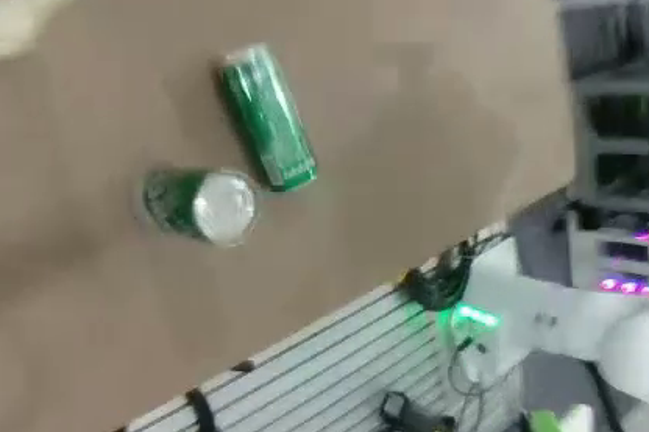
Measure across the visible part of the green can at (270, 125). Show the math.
Physical size ≈ 14.0 cm
Edge pixels: (240, 50), (295, 188)
Size in pixels = √((295 − 240)² + (188 − 50)²) = 149 px
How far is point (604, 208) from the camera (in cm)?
235.3
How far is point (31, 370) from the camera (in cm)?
42.8
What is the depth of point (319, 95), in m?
0.57
